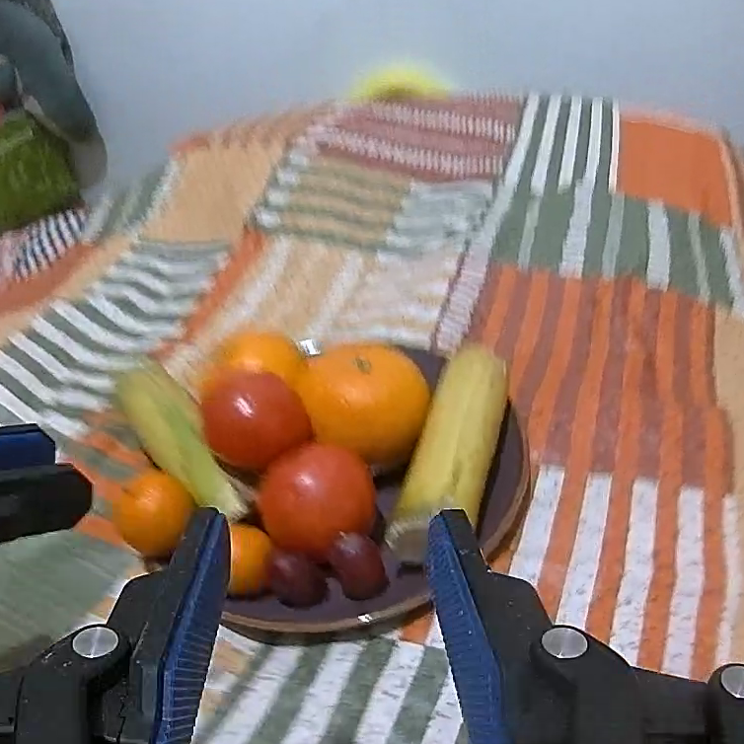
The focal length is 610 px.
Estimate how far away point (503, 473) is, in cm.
27.0
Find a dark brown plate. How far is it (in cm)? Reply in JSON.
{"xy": [338, 615], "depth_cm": 22.8}
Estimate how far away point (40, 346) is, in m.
0.446
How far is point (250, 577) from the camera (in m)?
0.244
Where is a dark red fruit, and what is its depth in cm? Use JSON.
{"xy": [294, 574], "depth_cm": 24.1}
